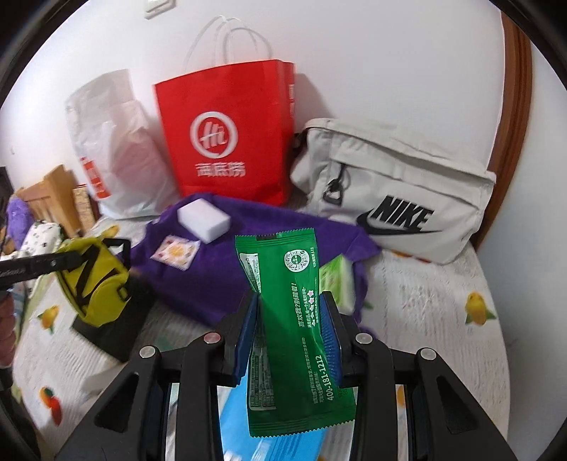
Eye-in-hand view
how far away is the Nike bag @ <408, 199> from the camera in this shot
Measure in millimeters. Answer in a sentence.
In this image, the depth of the Nike bag @ <408, 199> is roughly 275 millimetres.

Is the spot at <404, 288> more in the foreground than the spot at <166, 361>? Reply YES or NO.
NO.

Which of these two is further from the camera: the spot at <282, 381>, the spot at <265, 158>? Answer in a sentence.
Between the spot at <282, 381> and the spot at <265, 158>, the more distant from the lens is the spot at <265, 158>.

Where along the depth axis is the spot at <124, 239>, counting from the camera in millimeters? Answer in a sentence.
From the viewpoint of this photo, the spot at <124, 239> is 175 millimetres away.

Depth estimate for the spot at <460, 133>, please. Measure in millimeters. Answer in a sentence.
Along the camera's viewing axis, the spot at <460, 133> is 326 millimetres out.

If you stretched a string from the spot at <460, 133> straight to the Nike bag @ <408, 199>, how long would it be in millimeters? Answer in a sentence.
The direct distance between the spot at <460, 133> and the Nike bag @ <408, 199> works out to 277 millimetres.

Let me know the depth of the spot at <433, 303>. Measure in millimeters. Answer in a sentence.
Relative to the camera, the spot at <433, 303> sits at a depth of 261 millimetres.

